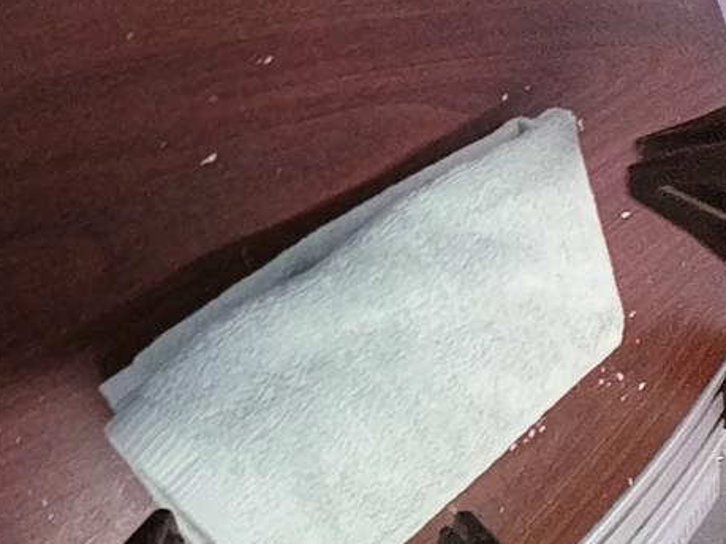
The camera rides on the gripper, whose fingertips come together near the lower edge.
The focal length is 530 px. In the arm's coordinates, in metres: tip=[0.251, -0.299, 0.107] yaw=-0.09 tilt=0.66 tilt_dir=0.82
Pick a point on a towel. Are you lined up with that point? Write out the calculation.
Towel: at (310, 416)
Where the gripper would land, going straight down: (217, 450)
Gap right in the image ~ 0.034 m
Gap up in the image ~ 0.007 m
Image right, in the arm's axes = (cos(yaw), sin(yaw)) = (cos(-0.09), sin(-0.09)) = (0.996, -0.090)
Image up, in the arm's axes = (-sin(yaw), cos(yaw)) = (0.090, 0.996)
Move = gap right * image right + gap up * image up = 0.034 * (0.996, -0.090) + 0.007 * (0.090, 0.996) = (0.034, 0.004) m
Target = tip + move = (0.251, -0.299) + (0.034, 0.004) = (0.285, -0.295) m
Length of the move = sqrt(0.034**2 + 0.004**2) = 0.034 m
Lined up (within 0.02 m)? 0.034 >= 0.02, so no
